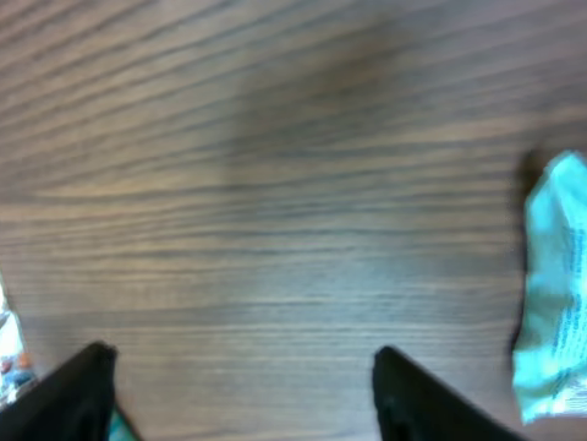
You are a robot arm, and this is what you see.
Operator: Tell me how far it is between point (281, 243) and point (171, 58). In cm, please. No need to be exact. Digits only.
Robot: 9
Operator: Work out how far point (171, 58) is from the camera's viewpoint. In cm, please. No need to be exact. Digits only.
Robot: 15
Operator: Depth order question: does point (182, 359) come after point (341, 36) going away from the camera? Write 1 for yes and 0 for no.
Robot: 1
Operator: Estimate the camera's range to point (281, 243). In cm, please. No need to be exact. Digits only.
Robot: 18
Operator: How far is point (236, 31) located from point (341, 36), in cm? No need to be exact. Digits only.
Robot: 4
Operator: closer one? point (236, 31) / point (520, 249)
Robot: point (236, 31)
Operator: Quick one: depth of point (314, 39), in cm? No need to be exact. Digits only.
Robot: 14
Operator: Could you work out the distance between point (520, 249) and point (182, 359), in cm? No need to be exact. Digits only.
Robot: 17
